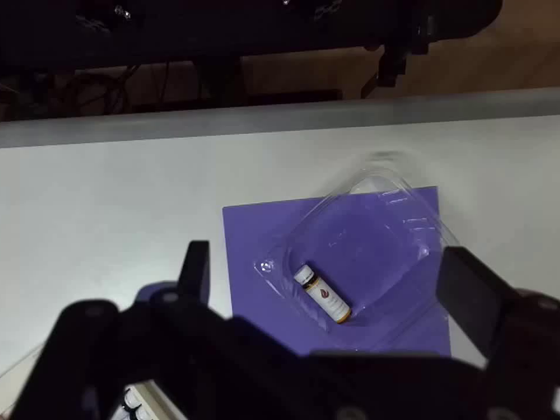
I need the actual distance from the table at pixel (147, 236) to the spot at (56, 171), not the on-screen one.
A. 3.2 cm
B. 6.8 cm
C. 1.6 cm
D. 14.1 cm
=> D. 14.1 cm
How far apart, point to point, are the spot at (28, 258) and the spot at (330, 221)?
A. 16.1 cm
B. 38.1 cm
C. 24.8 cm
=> B. 38.1 cm
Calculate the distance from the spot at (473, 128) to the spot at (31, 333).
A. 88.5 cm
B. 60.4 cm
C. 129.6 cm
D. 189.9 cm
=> B. 60.4 cm
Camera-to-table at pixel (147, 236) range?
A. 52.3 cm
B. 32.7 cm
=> A. 52.3 cm
